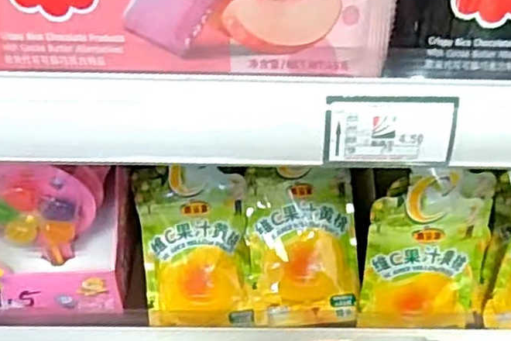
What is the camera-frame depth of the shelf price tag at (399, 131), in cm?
29.9
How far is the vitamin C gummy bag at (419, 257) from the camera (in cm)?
42.2
